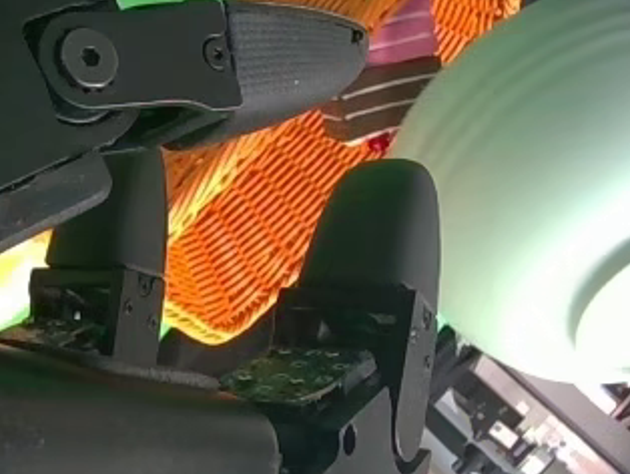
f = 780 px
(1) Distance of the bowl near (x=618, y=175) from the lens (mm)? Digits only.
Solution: 316
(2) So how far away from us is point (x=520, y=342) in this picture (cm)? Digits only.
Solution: 37.5
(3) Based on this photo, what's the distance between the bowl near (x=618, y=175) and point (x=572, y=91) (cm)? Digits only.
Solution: 3.9
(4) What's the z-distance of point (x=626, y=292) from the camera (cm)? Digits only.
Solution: 34.2
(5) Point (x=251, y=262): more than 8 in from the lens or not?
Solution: yes
